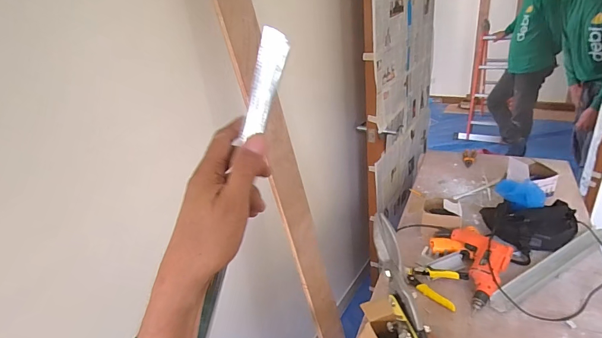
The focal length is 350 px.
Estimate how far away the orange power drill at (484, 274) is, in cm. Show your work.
Endpoints: (473, 227), (473, 308)
Physical size ~ 24.0 cm
Size in the image = 308 - 227 = 81 px
Distance = focal length * physical size / size in the image = 350 * 24.0 / 81 = 103.7 cm
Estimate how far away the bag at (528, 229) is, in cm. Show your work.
Endpoints: (486, 227), (578, 225)
Physical size ~ 29.8 cm
Size in the image = sqrt((578 - 486)**2 + (227 - 225)**2) = 92 px
Distance = focal length * physical size / size in the image = 350 * 29.8 / 92 = 113.4 cm
